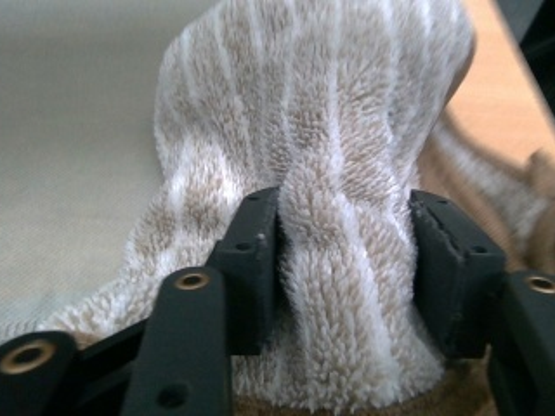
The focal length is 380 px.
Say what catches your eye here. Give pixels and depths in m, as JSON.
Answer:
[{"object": "towel", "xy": [328, 200], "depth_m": 0.087}]

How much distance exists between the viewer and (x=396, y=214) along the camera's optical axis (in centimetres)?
9.0

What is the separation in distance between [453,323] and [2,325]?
12.2 centimetres

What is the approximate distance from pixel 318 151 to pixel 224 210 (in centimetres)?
2.9

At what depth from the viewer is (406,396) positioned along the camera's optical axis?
74mm

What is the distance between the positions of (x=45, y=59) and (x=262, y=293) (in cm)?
17.4

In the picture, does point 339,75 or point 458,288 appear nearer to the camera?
point 458,288

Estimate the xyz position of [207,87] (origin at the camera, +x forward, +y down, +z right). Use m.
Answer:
(0.115, -0.036, -0.021)

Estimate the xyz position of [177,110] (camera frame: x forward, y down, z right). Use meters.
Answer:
(0.121, -0.031, -0.031)

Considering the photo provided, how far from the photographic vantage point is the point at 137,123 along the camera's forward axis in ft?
0.535

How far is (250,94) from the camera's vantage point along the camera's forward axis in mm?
107

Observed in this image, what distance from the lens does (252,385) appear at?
0.260 feet

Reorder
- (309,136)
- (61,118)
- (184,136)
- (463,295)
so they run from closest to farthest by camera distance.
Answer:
(463,295) < (309,136) < (184,136) < (61,118)

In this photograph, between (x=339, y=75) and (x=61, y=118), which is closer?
(x=339, y=75)

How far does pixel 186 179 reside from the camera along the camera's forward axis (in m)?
0.105

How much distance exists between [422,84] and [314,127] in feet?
0.110

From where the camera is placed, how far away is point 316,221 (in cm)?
8.6

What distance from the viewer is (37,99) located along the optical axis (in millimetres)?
169
